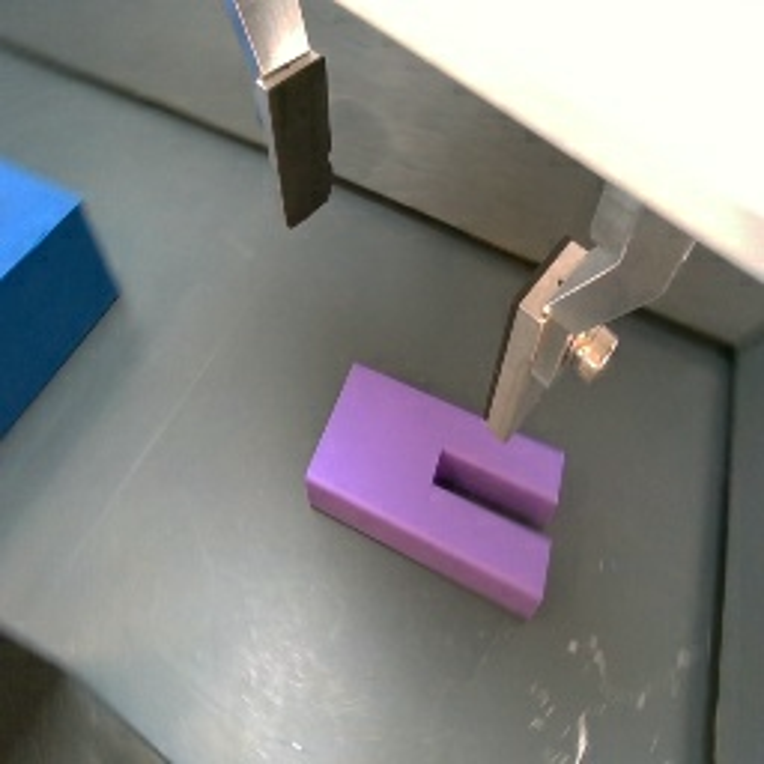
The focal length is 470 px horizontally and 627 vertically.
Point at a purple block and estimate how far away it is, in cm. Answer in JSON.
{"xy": [422, 476], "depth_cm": 19.6}
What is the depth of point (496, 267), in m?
0.284
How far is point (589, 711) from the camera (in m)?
0.174
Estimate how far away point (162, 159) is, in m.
0.334
